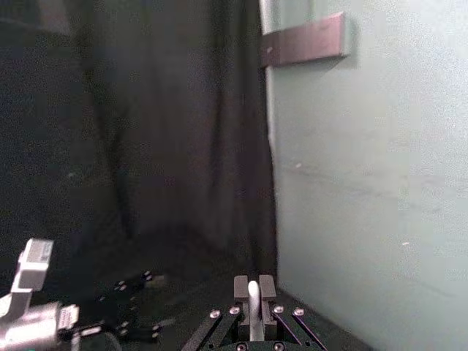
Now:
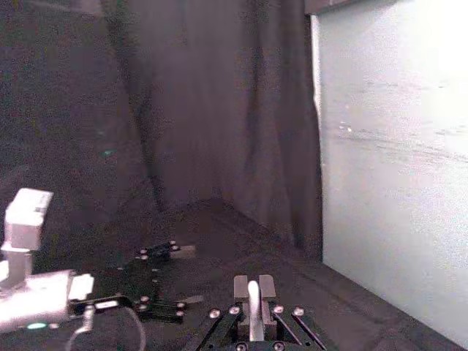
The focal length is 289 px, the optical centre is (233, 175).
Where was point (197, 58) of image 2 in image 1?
[167, 98]
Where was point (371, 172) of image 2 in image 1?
[317, 202]
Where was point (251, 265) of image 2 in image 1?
[217, 289]
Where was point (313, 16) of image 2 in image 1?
[268, 69]
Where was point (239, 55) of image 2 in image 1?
[205, 97]
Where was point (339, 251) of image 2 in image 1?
[292, 270]
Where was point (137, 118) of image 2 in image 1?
[108, 152]
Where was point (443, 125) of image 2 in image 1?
[371, 167]
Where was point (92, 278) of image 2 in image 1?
[77, 309]
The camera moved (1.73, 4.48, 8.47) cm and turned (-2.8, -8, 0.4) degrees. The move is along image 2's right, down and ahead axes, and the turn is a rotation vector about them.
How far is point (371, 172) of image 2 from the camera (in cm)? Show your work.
Match in image 1: (317, 202)
Lens distortion: small
Without the rotation = (317, 202) rotated by (2.8, 8, -0.4) degrees = (363, 188)
Disparity in y = 188 - 172 = 16 px
Pixels from centre = 188 - 175 = 13 px
Depth = (focal length * move down - pixels from centre * move ahead) / disparity = (289 * 4.48 - 13 * 8.47) / 16 = (1294.72 - 110.11) / 16 = 1184.61 / 16 = 74.0 cm
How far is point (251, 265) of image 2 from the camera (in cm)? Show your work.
Match in image 1: (217, 289)
Lens distortion: small
Without the rotation = (217, 289) rotated by (2.8, 8, -0.4) degrees = (258, 273)
Disparity in y = 273 - 265 = 8 px, too small to triangulate
Depth by eye ~ 54.9 cm
